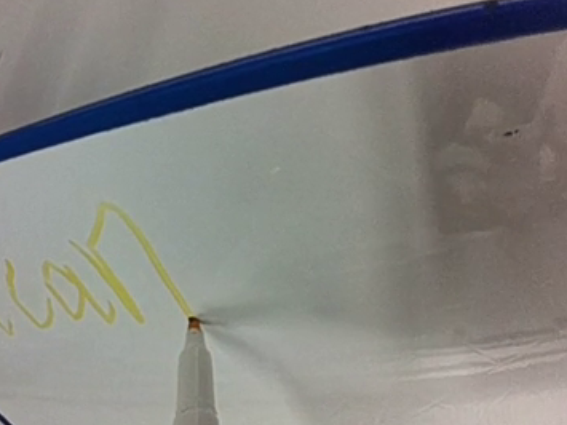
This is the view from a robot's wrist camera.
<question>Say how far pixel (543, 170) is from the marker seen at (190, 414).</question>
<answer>About 8.2 cm.</answer>
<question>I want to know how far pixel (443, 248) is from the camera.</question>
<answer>About 10.6 cm.</answer>
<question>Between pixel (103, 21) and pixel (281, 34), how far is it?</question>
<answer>About 20.6 cm.</answer>
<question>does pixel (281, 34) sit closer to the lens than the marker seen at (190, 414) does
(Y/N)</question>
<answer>N.</answer>
